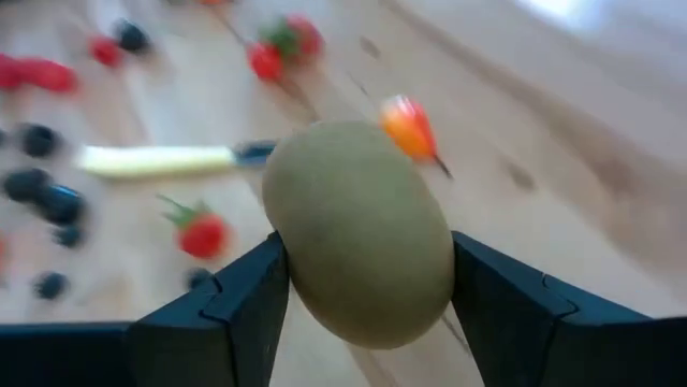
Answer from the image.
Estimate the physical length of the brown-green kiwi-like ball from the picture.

6.3 centimeters

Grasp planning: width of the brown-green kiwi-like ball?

4.3 centimeters

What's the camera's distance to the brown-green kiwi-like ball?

8.5 centimeters

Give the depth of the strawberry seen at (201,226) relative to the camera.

19.4 centimeters

